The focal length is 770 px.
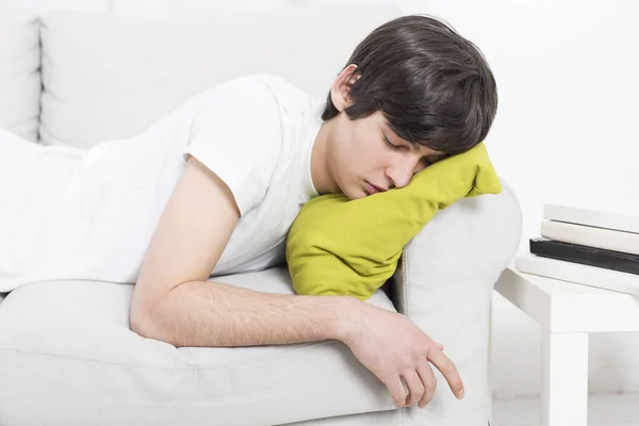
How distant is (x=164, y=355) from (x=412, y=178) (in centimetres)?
50

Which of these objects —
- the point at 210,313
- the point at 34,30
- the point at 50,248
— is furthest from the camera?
the point at 34,30

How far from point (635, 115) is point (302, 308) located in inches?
61.1

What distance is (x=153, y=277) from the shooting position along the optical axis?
120 centimetres

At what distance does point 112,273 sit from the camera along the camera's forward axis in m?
1.43

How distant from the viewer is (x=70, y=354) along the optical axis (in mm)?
1097

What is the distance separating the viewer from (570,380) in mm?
1293

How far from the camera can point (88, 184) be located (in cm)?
150

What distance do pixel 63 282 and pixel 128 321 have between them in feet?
0.75

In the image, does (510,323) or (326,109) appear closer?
(326,109)

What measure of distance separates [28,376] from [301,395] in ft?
1.30

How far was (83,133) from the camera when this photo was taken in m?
1.91

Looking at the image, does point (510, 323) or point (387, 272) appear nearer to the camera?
point (387, 272)

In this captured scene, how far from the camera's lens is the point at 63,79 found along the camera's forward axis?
1.93m

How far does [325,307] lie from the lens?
3.79 feet

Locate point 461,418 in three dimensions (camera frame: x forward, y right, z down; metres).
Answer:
(1.26, 0.23, 0.34)

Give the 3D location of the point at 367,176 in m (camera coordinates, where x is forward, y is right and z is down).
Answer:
(1.31, 0.08, -0.06)

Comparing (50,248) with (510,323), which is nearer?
(50,248)

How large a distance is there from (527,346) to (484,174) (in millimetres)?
1125

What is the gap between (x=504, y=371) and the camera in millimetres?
2166

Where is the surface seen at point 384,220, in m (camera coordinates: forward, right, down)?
(1.25, 0.11, 0.01)

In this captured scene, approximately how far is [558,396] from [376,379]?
13.3 inches

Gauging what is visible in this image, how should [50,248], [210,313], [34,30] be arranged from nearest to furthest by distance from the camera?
[210,313] → [50,248] → [34,30]
